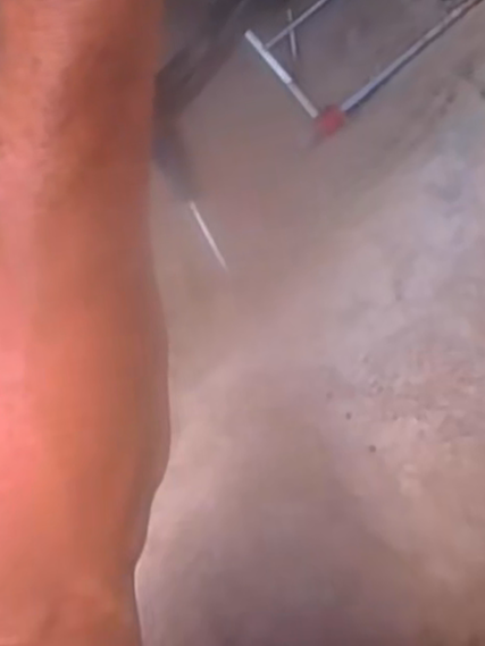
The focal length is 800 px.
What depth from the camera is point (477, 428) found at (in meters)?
0.730

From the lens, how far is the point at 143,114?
22.7cm

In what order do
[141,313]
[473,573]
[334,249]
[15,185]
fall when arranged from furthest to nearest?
[334,249], [473,573], [141,313], [15,185]

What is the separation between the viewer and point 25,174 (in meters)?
0.215

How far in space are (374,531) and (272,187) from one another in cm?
31.5

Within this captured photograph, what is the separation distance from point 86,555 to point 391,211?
0.568 metres

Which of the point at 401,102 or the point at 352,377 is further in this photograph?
the point at 401,102

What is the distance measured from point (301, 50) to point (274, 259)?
0.734 ft

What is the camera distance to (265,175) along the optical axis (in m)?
0.801

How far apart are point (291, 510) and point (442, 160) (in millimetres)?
356

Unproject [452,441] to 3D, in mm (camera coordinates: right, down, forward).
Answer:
(169, 90, 729)

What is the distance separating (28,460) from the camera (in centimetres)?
26.1

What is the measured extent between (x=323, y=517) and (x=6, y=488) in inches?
18.90

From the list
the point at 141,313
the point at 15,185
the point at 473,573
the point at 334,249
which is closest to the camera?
the point at 15,185

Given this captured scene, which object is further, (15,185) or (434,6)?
(434,6)

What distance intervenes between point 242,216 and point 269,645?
0.364 meters

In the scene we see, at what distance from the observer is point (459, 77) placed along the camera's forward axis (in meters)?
0.826

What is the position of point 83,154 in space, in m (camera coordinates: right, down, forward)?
(-0.044, -0.047, 0.218)

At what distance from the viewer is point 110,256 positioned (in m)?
0.248

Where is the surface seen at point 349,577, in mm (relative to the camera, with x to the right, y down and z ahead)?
(78, 191, 703)

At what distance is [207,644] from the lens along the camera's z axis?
693 millimetres

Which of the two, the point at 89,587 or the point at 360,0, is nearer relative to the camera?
the point at 89,587

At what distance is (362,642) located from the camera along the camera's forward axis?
69.1 cm
